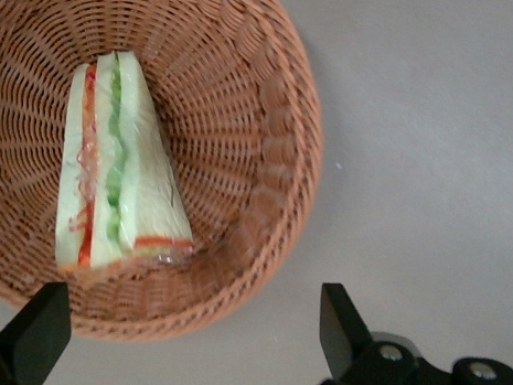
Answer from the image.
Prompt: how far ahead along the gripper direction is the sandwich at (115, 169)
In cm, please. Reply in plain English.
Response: The approach-axis offset between the TCP and the sandwich at (115, 169) is 8.2 cm.

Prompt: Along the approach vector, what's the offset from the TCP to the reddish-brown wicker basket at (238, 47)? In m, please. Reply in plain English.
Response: The remaining forward travel before the fingers are even with the reddish-brown wicker basket at (238, 47) is 0.154 m.

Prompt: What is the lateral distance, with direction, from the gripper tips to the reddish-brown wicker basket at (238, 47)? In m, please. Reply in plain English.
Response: The off-center distance of the reddish-brown wicker basket at (238, 47) from the gripper centerline is 0.019 m right.

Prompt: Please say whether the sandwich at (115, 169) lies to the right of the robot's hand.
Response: No.

